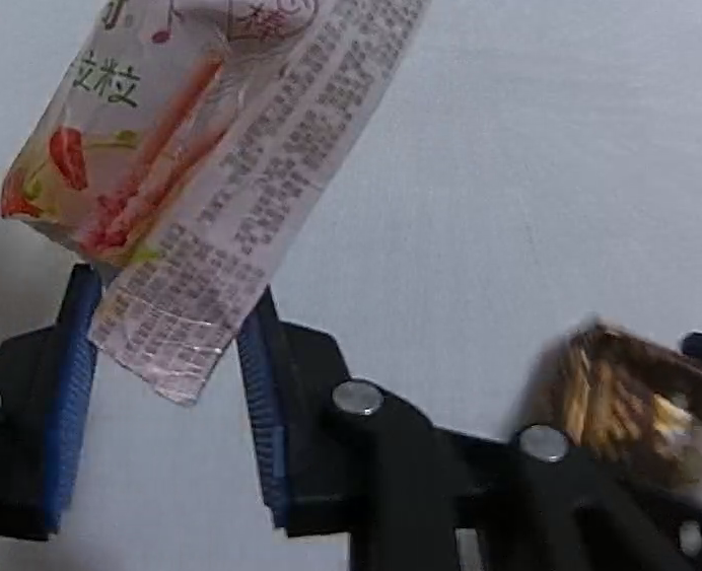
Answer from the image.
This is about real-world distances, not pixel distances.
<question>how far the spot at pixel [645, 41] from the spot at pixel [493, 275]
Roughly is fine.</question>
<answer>172 mm</answer>
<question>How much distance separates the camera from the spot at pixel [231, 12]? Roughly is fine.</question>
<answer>83 mm</answer>
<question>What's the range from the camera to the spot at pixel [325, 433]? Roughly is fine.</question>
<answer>84 mm</answer>
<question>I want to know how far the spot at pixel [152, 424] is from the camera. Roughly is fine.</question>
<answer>185 mm</answer>
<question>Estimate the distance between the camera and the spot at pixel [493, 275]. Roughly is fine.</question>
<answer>232 mm</answer>
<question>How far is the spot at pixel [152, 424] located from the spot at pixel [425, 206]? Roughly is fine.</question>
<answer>122 mm</answer>
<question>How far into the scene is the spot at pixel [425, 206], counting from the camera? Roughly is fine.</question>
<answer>230 mm</answer>
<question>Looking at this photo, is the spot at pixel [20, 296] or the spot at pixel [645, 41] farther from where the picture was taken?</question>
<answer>the spot at pixel [645, 41]</answer>
